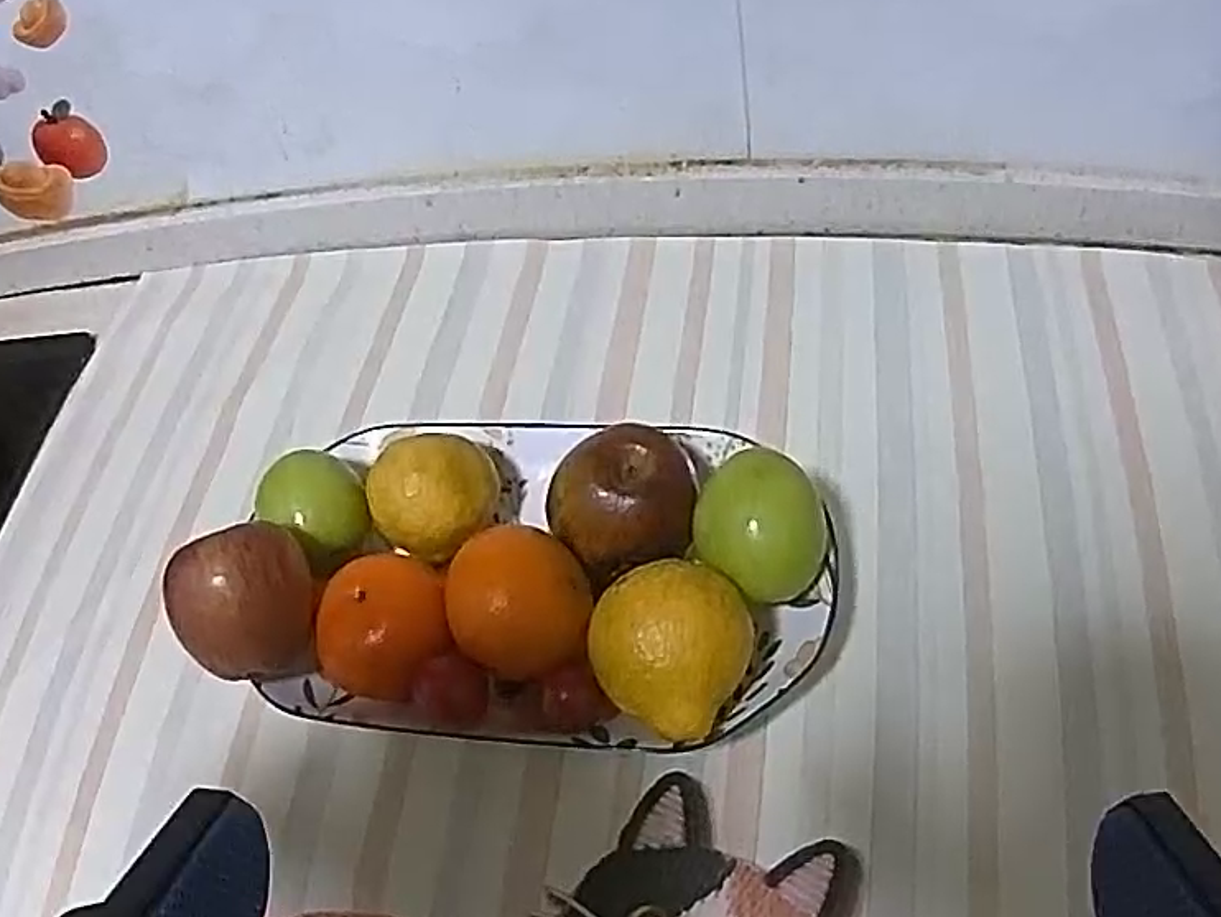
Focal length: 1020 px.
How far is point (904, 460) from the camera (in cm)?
47.8
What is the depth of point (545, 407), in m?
0.521
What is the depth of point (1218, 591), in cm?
41.7
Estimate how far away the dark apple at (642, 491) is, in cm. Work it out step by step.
Real span ~ 6.5 cm
Endpoints: (548, 529), (696, 470)
Apparent span = sqrt((696 - 548)**2 + (529 - 470)**2) = 159 px
Depth = focal length * real span / apparent span = 1020 * 6.5 / 159 = 41.7 cm
